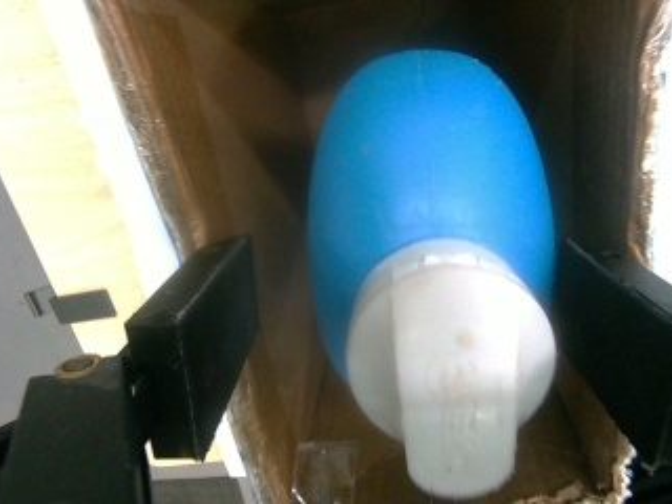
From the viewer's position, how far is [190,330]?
0.071 meters

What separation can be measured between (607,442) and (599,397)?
0.081 feet

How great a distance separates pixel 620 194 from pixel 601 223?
0.040 feet

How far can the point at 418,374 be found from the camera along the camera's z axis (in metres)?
0.063

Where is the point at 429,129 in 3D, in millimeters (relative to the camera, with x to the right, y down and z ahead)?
(16, -21, 77)

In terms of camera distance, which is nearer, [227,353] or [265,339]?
[227,353]

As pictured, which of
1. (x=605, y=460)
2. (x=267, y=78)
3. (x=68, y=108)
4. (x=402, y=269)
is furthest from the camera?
(x=68, y=108)

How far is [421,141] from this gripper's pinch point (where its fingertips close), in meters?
0.045

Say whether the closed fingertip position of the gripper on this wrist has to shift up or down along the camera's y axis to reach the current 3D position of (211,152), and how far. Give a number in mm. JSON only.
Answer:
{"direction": "up", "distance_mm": 33}

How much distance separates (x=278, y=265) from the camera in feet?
0.521

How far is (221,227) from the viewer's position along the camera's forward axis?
0.100 m

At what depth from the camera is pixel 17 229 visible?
105.6 cm

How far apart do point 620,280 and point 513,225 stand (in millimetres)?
19

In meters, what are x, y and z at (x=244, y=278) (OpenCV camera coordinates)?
(-0.018, 0.005, 0.093)

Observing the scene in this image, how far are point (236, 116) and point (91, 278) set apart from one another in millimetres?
237

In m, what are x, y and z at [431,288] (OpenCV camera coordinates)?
(0.012, 0.005, 0.058)

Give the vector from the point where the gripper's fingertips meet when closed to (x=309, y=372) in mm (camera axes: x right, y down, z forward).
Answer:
(-25, 37, 54)

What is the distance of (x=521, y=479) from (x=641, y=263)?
0.079 metres

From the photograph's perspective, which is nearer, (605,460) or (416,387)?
(416,387)

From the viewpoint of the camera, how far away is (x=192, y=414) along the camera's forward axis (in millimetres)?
72

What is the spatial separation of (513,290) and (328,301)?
0.032 meters

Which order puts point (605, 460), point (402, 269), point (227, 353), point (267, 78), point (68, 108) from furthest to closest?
point (68, 108) → point (267, 78) → point (605, 460) → point (227, 353) → point (402, 269)

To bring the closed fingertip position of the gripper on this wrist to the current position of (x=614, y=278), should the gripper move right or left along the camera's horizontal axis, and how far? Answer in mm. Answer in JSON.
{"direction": "right", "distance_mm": 30}

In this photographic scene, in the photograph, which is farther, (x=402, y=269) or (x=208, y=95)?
(x=208, y=95)

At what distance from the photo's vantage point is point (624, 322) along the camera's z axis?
0.071 metres

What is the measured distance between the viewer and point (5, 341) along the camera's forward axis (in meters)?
1.171

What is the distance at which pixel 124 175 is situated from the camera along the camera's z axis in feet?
0.910
